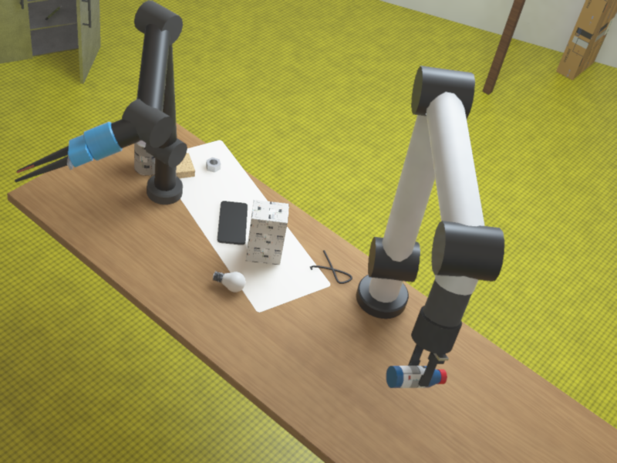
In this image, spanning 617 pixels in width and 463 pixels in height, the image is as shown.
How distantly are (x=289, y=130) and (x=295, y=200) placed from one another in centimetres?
44.0

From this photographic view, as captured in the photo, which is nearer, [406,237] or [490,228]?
[490,228]

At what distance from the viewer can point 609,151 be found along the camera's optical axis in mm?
4024

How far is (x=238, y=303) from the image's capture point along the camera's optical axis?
2.148 m

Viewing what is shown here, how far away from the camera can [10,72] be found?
3793 millimetres

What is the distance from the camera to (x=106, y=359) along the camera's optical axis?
283.5cm

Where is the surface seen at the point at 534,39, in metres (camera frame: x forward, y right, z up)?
(4.572, 1.180, 1.003)

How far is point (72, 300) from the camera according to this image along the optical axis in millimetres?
2982

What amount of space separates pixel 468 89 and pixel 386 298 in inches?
24.41

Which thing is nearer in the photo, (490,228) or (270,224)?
(490,228)

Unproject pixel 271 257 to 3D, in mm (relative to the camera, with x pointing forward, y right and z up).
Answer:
(2235, -94, -66)

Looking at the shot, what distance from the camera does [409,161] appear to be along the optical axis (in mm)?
1892

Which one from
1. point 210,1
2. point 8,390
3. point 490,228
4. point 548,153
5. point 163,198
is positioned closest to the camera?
point 490,228

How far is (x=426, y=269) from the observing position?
332.8 cm

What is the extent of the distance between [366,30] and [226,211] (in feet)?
7.757

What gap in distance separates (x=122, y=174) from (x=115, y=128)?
61.9cm

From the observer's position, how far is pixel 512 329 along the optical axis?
10.435 feet

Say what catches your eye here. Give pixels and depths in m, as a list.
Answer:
- phone [232,223]: 2.325 m
- box [267,232]: 2.172 m
